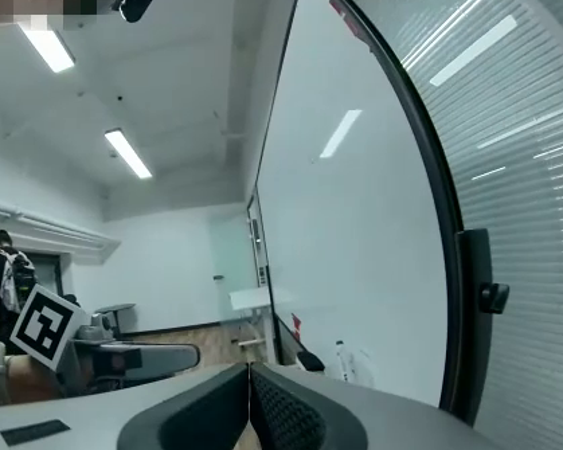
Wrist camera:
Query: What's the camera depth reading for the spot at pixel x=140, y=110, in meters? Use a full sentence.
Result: The spot at pixel x=140, y=110 appears at a camera distance of 2.28 metres.
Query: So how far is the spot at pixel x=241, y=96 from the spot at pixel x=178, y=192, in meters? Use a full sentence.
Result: The distance separating the spot at pixel x=241, y=96 and the spot at pixel x=178, y=192 is roughly 2.23 metres.
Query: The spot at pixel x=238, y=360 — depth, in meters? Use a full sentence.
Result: Relative to the camera, the spot at pixel x=238, y=360 sits at a depth of 2.02 metres.
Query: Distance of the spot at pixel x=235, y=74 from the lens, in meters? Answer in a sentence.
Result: The distance from the camera to the spot at pixel x=235, y=74 comes out to 2.33 metres.
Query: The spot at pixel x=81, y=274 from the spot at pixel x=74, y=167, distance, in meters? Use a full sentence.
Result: From the spot at pixel x=81, y=274 to the spot at pixel x=74, y=167 it is 1.90 metres.
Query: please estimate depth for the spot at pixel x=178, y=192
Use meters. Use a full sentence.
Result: In this image, the depth of the spot at pixel x=178, y=192 is roughly 3.82 metres.
